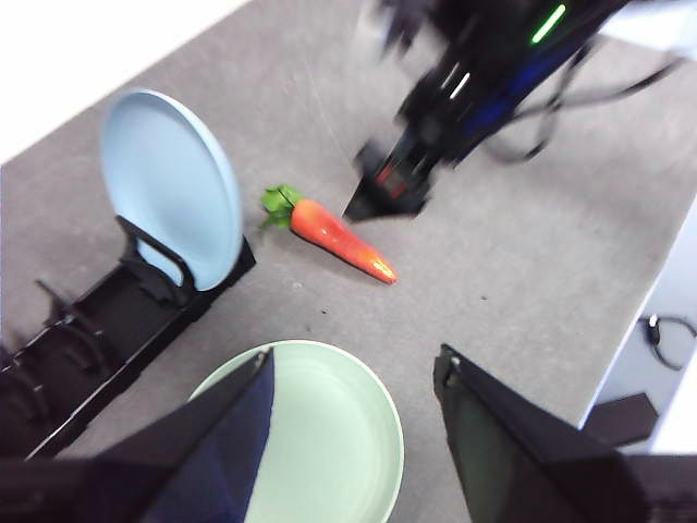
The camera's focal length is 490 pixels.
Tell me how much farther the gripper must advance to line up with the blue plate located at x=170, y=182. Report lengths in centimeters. About 38.7cm, forward only.
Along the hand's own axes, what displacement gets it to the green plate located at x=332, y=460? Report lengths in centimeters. Move the gripper 2.0cm left, 23.3cm down and 22.0cm forward.
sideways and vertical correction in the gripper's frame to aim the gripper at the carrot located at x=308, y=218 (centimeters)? To center the carrot located at x=308, y=218 on the tool axis, the gripper moves 5.2cm left and 7.2cm down.
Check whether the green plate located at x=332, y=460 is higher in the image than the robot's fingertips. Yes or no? No.
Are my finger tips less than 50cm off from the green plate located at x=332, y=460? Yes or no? Yes
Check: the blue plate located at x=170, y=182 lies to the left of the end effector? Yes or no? Yes
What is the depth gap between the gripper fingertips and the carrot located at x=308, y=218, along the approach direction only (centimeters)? 40.7cm ahead.
